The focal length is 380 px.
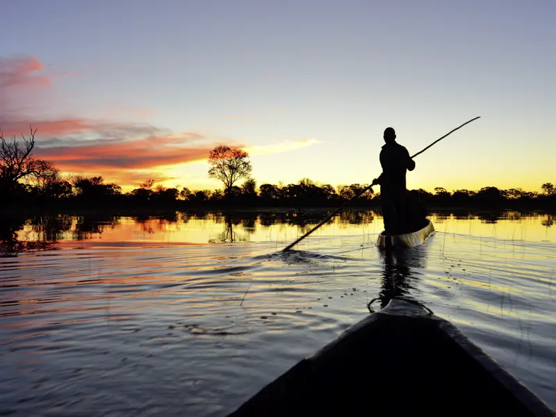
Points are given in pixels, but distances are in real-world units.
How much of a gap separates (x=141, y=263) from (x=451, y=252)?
908cm

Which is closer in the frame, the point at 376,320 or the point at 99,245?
the point at 376,320

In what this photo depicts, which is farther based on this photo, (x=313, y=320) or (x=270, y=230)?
(x=270, y=230)

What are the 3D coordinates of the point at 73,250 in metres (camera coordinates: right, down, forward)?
(-6.67, 1.37, 12.23)

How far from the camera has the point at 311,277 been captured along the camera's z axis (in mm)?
7805

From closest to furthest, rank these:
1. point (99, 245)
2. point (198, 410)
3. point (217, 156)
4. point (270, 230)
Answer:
point (198, 410) < point (99, 245) < point (270, 230) < point (217, 156)

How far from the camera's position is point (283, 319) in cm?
492

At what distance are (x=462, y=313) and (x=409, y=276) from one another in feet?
8.44

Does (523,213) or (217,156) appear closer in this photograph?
(523,213)

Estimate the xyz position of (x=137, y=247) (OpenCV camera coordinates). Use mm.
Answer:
(-4948, 1363, 13258)

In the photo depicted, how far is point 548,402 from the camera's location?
282 centimetres

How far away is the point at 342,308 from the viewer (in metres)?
5.38

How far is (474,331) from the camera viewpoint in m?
4.36

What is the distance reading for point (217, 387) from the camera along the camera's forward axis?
3.15 metres

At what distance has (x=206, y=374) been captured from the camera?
3.39 m

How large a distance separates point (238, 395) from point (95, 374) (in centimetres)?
140

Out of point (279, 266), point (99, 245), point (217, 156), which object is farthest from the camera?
point (217, 156)

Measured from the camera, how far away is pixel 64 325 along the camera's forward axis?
4797mm

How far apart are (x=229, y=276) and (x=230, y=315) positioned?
289 centimetres

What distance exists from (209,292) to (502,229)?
20842 mm

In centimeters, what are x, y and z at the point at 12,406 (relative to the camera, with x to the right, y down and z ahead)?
(-202, 150, 286)

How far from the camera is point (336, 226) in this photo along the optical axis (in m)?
25.2

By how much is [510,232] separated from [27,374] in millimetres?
21372
